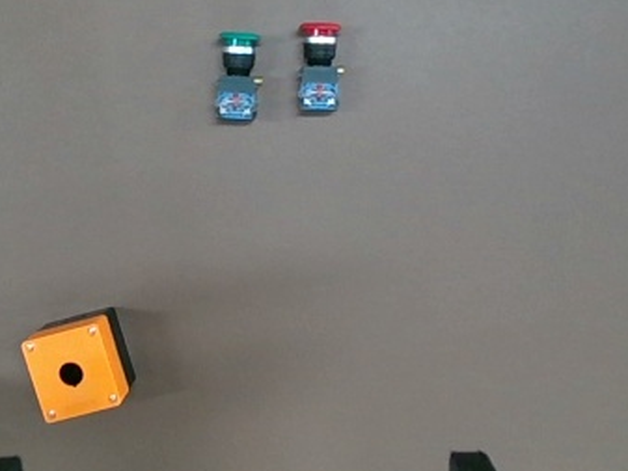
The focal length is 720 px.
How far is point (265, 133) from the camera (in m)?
0.676
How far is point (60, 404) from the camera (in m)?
0.644
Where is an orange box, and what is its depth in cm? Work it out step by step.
Location: (77, 358)
Endpoints: (32, 379), (125, 352)
Size in the image = √((125 − 32)² + (379 − 352)²) = 97 px
Physical size ≈ 8.4 cm
Depth = focal length × physical size ÷ size in the image = 720 × 8.4 ÷ 97 = 62.4 cm
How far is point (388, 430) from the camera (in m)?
0.708
